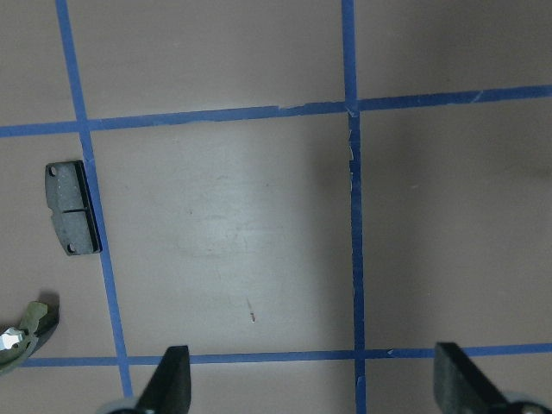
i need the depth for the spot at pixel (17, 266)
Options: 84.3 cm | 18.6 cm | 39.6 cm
39.6 cm
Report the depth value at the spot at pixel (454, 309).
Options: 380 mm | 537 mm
380 mm
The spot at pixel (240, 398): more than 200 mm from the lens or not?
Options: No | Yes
Yes
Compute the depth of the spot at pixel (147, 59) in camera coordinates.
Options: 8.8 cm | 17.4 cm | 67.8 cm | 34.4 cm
34.4 cm
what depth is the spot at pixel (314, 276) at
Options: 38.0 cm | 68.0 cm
38.0 cm
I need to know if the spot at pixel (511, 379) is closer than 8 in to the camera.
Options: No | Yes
No
